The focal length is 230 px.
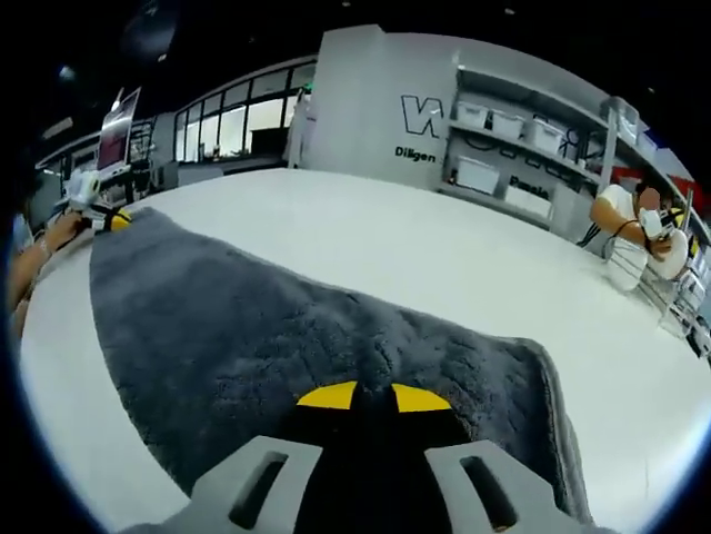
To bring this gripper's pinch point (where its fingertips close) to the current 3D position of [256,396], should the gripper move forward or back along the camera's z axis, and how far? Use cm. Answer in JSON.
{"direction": "back", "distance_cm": 2.8}

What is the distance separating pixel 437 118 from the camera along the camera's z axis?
2.01 metres

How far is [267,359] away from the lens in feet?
0.40

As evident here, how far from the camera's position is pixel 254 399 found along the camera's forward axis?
98 millimetres

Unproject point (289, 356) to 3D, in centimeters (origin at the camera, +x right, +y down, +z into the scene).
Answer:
(-4.6, 4.5, 12.6)

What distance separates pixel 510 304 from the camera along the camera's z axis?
22.2 centimetres

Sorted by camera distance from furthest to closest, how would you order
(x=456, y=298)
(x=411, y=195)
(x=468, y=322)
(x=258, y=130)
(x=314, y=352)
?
1. (x=258, y=130)
2. (x=411, y=195)
3. (x=456, y=298)
4. (x=468, y=322)
5. (x=314, y=352)

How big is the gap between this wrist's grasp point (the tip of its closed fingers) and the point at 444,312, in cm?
9.0

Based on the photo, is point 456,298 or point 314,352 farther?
point 456,298

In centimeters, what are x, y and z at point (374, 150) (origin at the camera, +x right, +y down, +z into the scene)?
(6.7, -143.6, 238.6)

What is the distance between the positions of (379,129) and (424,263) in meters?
2.57

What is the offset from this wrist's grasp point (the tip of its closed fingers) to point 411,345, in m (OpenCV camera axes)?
(0.015, -0.014, 0.013)

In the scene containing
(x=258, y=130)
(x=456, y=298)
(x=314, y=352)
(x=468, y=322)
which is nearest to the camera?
(x=314, y=352)

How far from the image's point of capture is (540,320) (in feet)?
0.66

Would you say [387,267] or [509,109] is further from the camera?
[509,109]

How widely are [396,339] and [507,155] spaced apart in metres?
2.60

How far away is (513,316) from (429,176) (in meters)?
2.47

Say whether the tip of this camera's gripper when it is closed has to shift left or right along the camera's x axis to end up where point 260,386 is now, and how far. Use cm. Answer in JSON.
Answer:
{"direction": "left", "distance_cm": 6.8}

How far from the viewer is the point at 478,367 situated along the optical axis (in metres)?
0.13

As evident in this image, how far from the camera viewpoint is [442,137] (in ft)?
6.83

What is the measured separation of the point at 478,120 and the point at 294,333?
2.19 meters

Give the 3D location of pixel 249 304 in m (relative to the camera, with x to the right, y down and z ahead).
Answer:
(-0.088, 0.019, 0.157)

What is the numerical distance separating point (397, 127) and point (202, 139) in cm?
486.7

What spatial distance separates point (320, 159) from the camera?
251.6 cm

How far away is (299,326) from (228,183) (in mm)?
750

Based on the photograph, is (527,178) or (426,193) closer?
(426,193)

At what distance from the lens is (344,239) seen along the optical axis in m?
0.31
